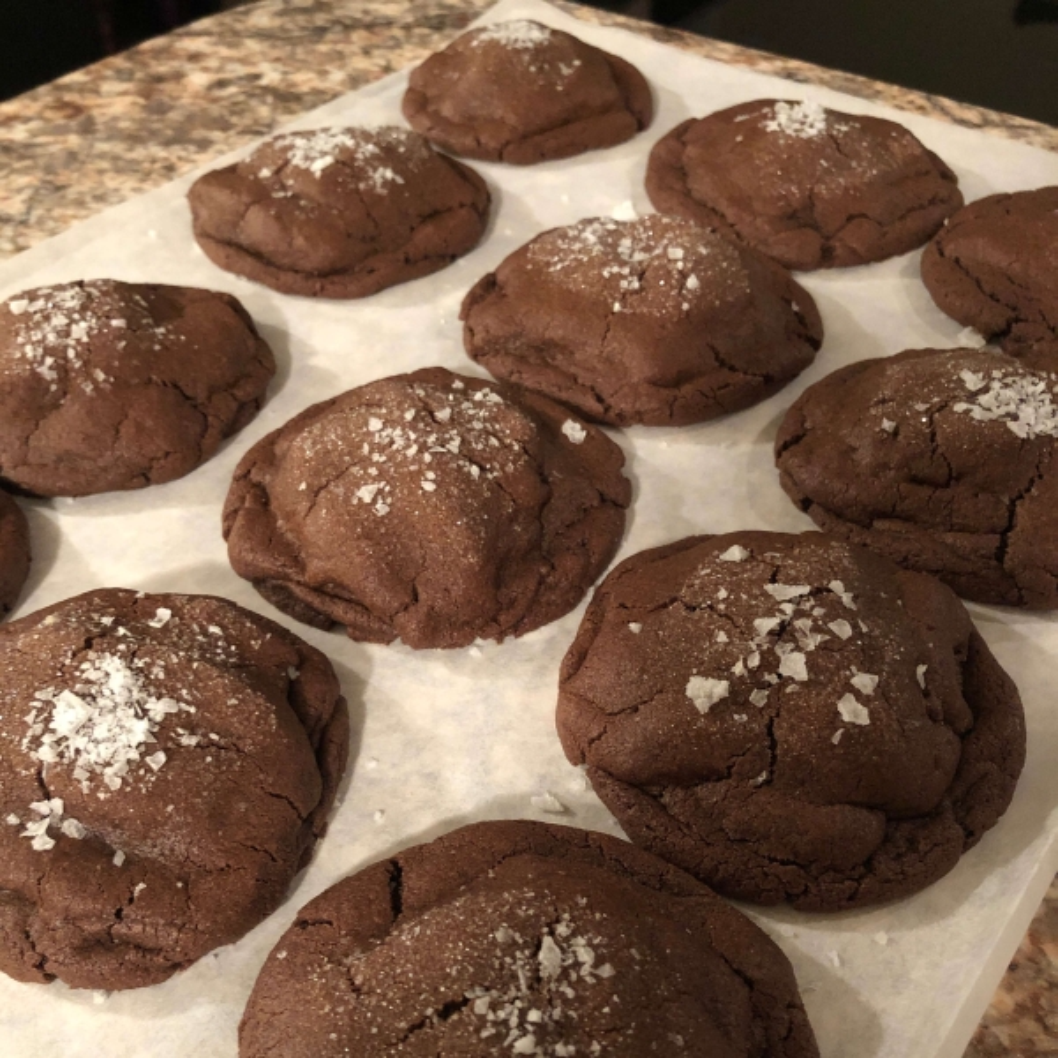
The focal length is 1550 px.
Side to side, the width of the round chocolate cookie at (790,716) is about 8.0 centimeters.
